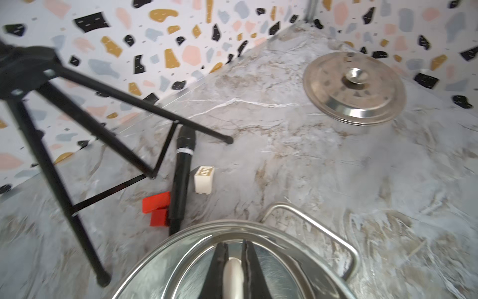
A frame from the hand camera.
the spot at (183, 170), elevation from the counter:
3 cm.
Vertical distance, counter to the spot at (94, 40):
17 cm.
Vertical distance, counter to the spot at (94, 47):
16 cm.
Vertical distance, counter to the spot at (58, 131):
5 cm.
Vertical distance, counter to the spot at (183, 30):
12 cm.
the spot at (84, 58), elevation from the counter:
15 cm.
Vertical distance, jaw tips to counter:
25 cm.
